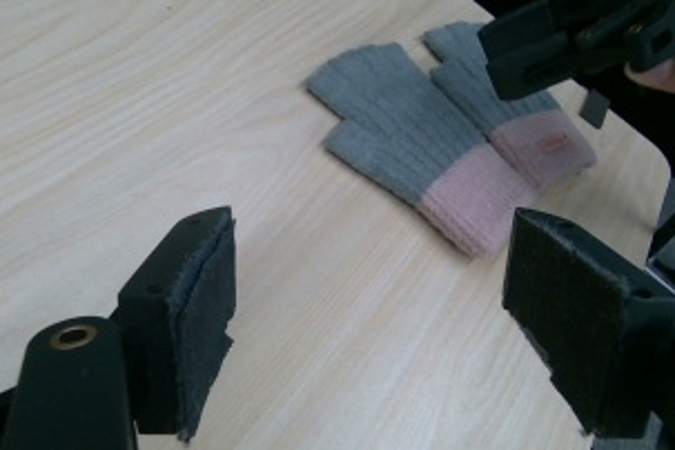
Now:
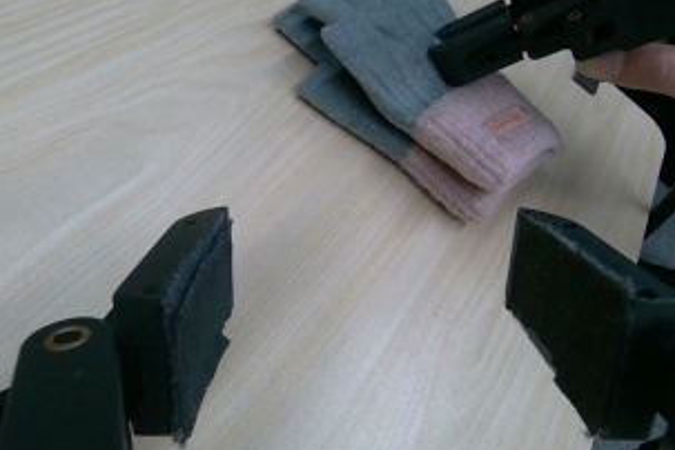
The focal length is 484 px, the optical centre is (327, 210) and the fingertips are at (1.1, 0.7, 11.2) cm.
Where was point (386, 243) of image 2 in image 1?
[404, 279]
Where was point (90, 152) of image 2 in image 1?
[156, 211]
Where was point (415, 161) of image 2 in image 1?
[428, 204]
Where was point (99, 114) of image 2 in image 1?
[160, 179]
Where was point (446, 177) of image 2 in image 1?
[456, 218]
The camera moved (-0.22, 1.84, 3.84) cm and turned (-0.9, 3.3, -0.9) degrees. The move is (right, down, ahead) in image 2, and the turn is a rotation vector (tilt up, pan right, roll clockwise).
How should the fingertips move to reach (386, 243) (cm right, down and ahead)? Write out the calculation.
In image 1: (404, 279)
Lens distortion: small
With the camera's turn undone = (404, 279) rotated by (0.9, -3.3, 0.9) degrees = (374, 272)
Disparity in y = 272 - 243 = 29 px
Pixels from centre = 272 - 210 = 62 px
Depth = (focal length · move down - pixels from centre · move ahead) / disparity = (484 · 1.84 - 62 · 3.84) / 29 = (890.56 - 238.08) / 29 = 652.48 / 29 = 22.5 cm
Right of the camera = (x - centre x) · depth / focal length = (386 - 327) · 22.5 / 484 = 2.7 cm
Down from the camera = (y - centre y) · depth / focal length = (243 - 210) · 22.5 / 484 = 1.5 cm
Offset = (right, down, depth) - fingertips = (2.7, 1.5, 22.5) - (1.1, 0.7, 11.2) = (1.6, 0.8, 11.3) cm
Would the fingertips close on that exact spot? no
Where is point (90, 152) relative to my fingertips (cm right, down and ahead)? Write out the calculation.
In image 1: (156, 211)
Lens distortion: small
With the camera's turn undone = (156, 211) rotated by (0.9, -3.3, 0.9) degrees = (124, 200)
Disparity in y = 200 - 152 = 48 px
Pixels from centre = 200 - 210 = -10 px
Depth = (focal length · move down - pixels from centre · move ahead) / disparity = (484 · 1.84 - (-10) · 3.84) / 48 = (890.56 - (-38.4)) / 48 = 928.96 / 48 = 19.4 cm
Right of the camera = (x - centre x) · depth / focal length = (90 - 327) · 19.4 / 484 = -9.5 cm
Down from the camera = (y - centre y) · depth / focal length = (152 - 210) · 19.4 / 484 = -2.3 cm
Offset = (right, down, depth) - fingertips = (-9.5, -2.3, 19.4) - (1.1, 0.7, 11.2) = (-10.6, -3.0, 8.2) cm
Would the fingertips close on that exact spot? no
